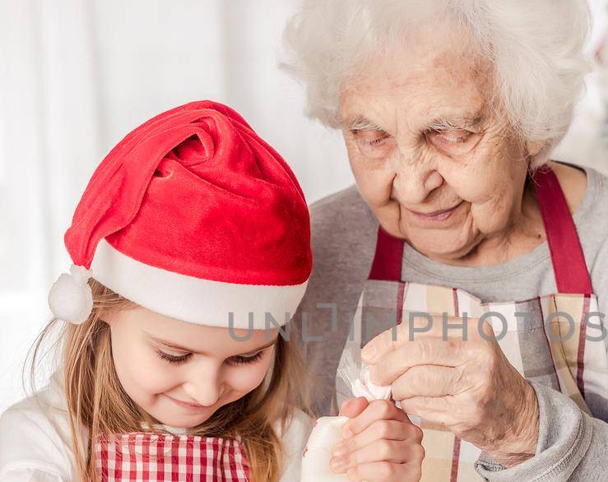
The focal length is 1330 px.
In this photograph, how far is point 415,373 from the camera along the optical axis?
130 cm

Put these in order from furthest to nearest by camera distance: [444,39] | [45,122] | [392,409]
[45,122] → [444,39] → [392,409]

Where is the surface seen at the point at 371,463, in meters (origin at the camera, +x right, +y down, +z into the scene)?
(0.06, 0.21, 1.25)

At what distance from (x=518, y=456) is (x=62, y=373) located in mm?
567

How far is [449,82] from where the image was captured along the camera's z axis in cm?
161

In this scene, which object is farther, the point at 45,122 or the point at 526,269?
the point at 45,122

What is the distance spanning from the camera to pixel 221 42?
3641mm

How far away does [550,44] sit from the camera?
1651 millimetres

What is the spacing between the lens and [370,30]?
1.63 m

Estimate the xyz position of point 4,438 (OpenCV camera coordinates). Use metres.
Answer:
(-0.35, 0.23, 1.56)

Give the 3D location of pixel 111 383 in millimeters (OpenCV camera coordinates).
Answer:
(-228, 170, 1591)

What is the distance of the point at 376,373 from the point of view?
4.30ft

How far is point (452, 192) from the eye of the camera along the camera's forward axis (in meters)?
1.68

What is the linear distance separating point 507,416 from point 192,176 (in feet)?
1.38

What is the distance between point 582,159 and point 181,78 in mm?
1091

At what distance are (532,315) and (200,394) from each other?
1.73 ft

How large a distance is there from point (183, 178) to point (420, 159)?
0.34m

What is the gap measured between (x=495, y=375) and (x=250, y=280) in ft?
0.99

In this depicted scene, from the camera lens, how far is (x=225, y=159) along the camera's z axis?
1.46 metres

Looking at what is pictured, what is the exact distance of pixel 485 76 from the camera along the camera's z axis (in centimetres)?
163

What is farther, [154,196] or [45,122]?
[45,122]

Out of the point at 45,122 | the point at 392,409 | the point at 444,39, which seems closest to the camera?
the point at 392,409

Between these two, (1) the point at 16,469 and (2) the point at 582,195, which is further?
(2) the point at 582,195
